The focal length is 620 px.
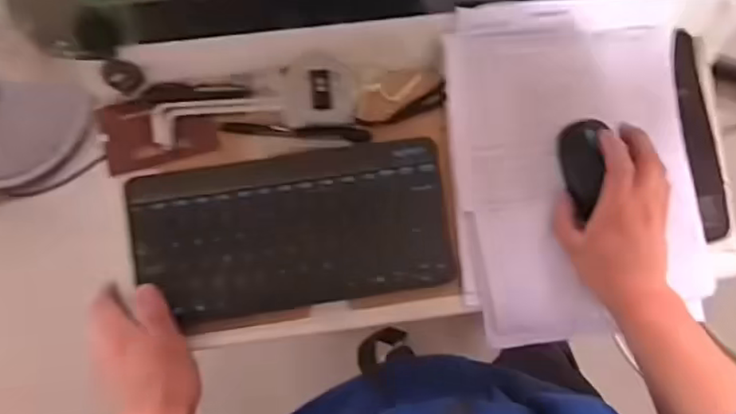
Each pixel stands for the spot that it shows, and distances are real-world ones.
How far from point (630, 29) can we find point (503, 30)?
123 mm

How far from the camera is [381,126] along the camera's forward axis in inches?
23.36

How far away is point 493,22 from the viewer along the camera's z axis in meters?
0.57

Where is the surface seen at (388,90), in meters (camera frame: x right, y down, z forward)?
(0.021, -0.110, 0.603)

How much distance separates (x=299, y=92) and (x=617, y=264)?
31.8 centimetres

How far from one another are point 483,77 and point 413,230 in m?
0.16

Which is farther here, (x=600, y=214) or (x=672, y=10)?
(x=672, y=10)

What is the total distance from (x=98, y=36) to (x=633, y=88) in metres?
0.48

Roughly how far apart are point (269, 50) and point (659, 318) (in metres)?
0.42

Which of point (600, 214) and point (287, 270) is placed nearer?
point (600, 214)

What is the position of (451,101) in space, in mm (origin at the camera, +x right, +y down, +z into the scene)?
(78, -98, 580)

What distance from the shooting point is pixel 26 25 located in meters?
0.55

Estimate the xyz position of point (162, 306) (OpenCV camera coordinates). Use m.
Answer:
(-0.172, 0.086, 0.552)

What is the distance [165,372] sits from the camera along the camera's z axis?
535mm

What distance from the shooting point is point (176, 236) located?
0.57m

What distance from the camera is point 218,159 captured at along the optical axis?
2.002 feet

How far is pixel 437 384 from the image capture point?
1.991ft

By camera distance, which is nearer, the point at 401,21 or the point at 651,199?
the point at 651,199

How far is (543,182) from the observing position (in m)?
0.57

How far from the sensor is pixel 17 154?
63.73 inches

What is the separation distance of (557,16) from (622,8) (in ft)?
0.21
